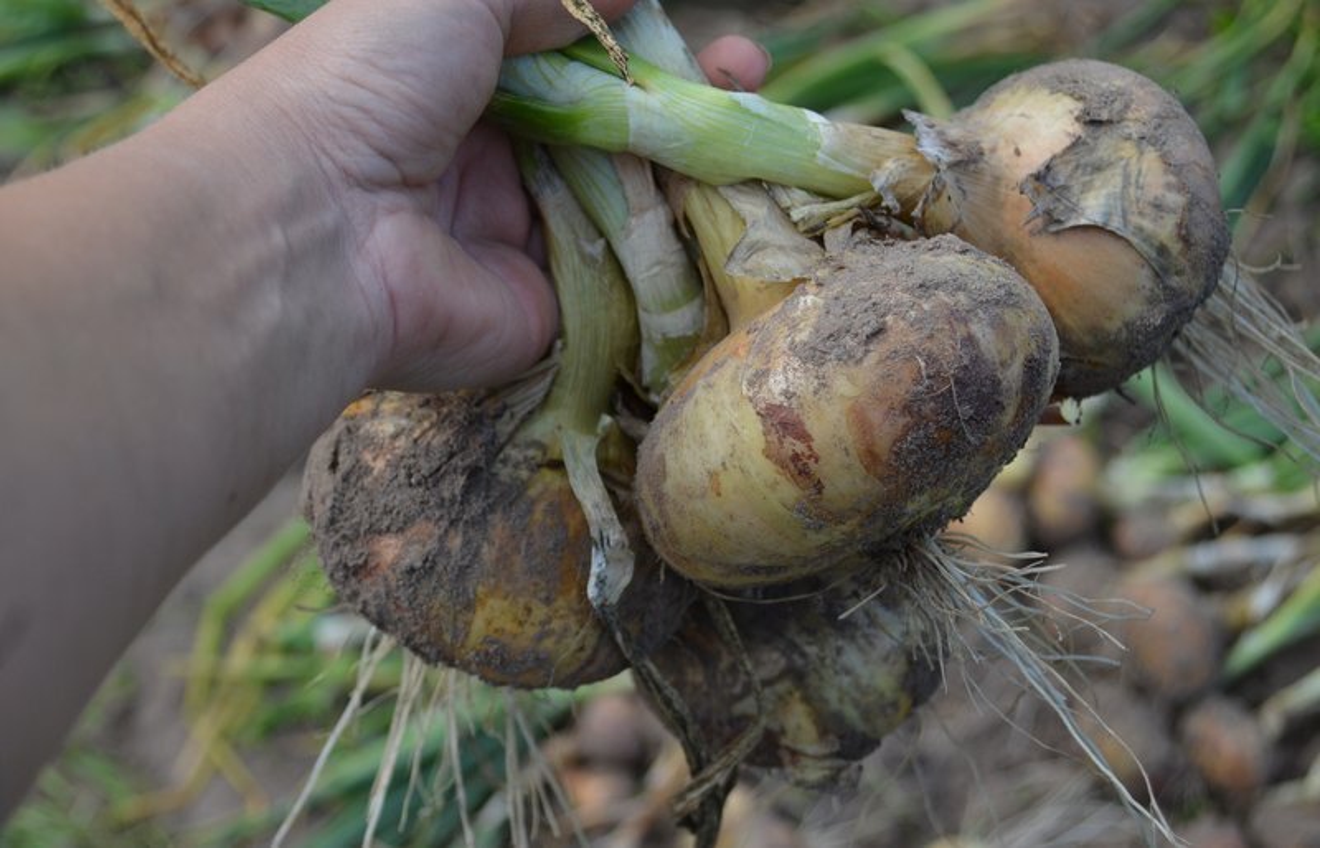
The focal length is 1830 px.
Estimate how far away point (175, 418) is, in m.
0.288
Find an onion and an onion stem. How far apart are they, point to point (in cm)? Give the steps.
Onion: pixel (847, 416), depth: about 32.0 cm
Onion stem: pixel (697, 127), depth: about 36.5 cm
Offset across the image: about 6.3 cm
Depth offset = 36.5 - 32.0 = 4.5 cm
Straight-line distance = sqrt(offset across the image^2 + depth offset^2) = sqrt(6.3^2 + 4.5^2) = 7.7 cm
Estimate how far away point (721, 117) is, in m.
0.365
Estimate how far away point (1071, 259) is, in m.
0.352
